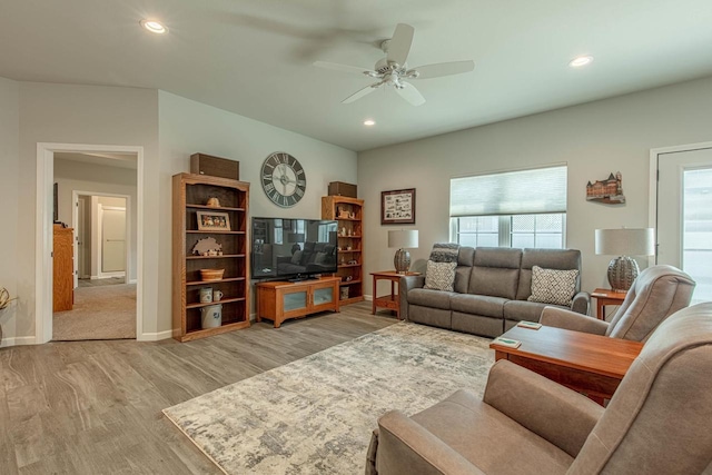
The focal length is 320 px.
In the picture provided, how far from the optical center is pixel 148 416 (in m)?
2.11

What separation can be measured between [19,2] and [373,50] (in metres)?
2.53

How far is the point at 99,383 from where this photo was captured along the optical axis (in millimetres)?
2568

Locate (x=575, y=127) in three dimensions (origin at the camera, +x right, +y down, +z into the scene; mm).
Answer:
(2683, -1345, 3941)

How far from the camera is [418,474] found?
0.89 meters

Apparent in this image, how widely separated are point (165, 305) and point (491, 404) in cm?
359

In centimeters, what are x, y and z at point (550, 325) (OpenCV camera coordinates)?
(145, 65, 240)

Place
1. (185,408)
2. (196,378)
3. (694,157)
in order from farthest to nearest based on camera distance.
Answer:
(694,157), (196,378), (185,408)

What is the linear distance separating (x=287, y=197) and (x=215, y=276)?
65.1 inches

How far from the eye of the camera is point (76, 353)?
320 centimetres

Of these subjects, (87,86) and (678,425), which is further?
(87,86)

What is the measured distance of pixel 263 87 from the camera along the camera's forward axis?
3.49 meters

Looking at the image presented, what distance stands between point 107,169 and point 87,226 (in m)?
1.74

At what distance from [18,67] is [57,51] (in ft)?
2.19

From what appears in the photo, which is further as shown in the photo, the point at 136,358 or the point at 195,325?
the point at 195,325

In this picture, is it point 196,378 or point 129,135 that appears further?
point 129,135

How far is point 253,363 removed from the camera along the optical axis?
9.80 ft

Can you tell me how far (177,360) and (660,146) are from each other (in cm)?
538

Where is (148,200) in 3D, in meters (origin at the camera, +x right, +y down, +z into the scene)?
(-2.32, -0.41, 3.61)

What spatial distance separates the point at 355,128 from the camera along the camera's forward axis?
15.8ft

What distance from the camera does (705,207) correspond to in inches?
126

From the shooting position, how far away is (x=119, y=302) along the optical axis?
5496 millimetres

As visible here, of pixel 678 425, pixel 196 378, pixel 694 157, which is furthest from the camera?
pixel 694 157
